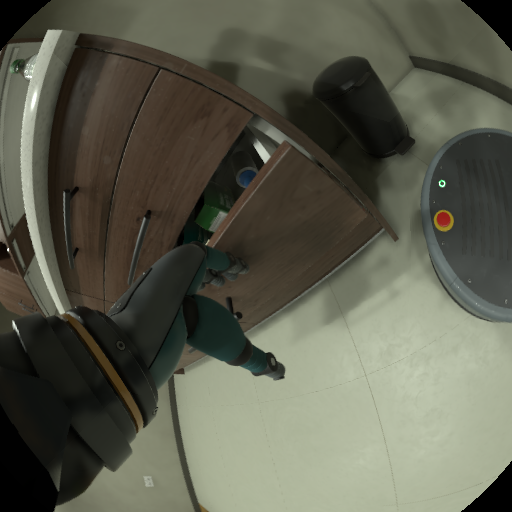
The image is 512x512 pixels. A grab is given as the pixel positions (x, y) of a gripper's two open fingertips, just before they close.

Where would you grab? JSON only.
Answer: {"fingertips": [[431, 220], [455, 218]]}

